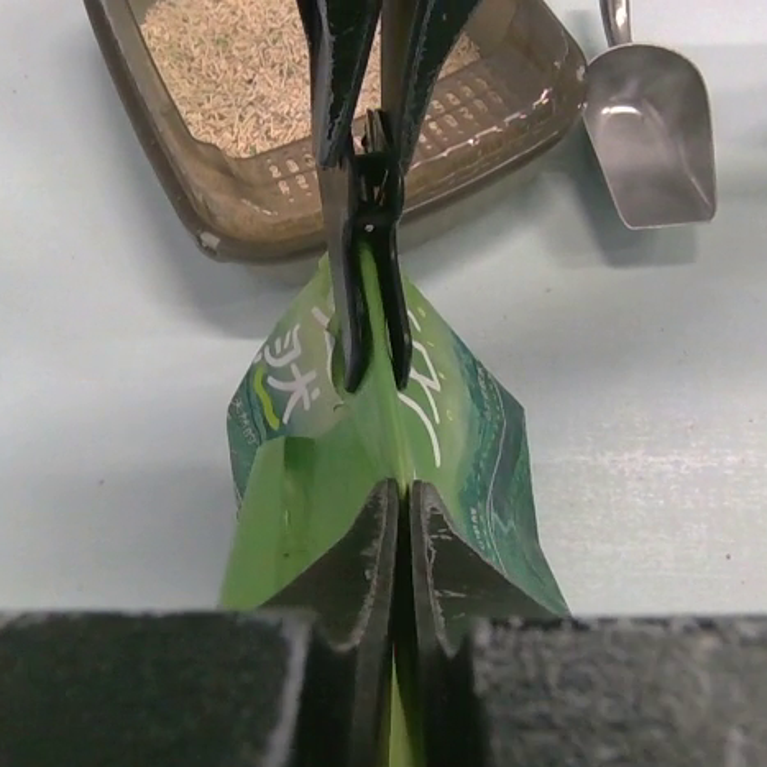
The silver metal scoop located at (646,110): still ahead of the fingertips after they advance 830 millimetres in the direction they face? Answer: No
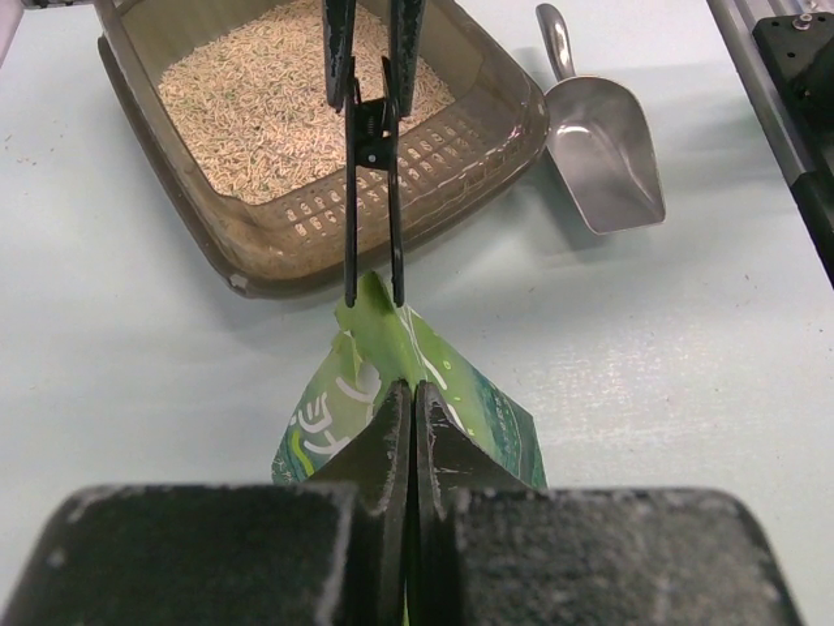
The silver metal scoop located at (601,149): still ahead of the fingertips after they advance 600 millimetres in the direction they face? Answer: No
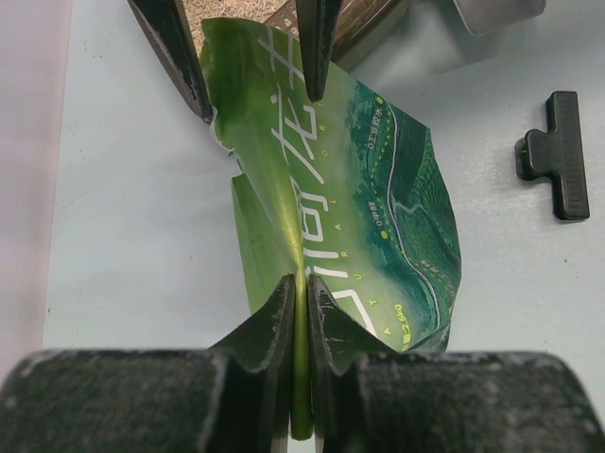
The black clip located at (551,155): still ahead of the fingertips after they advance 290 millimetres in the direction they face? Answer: No
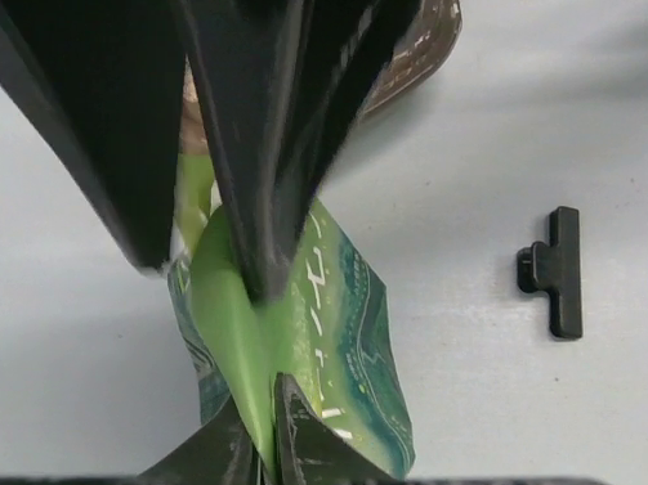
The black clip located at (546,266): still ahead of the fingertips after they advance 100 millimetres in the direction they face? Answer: Yes
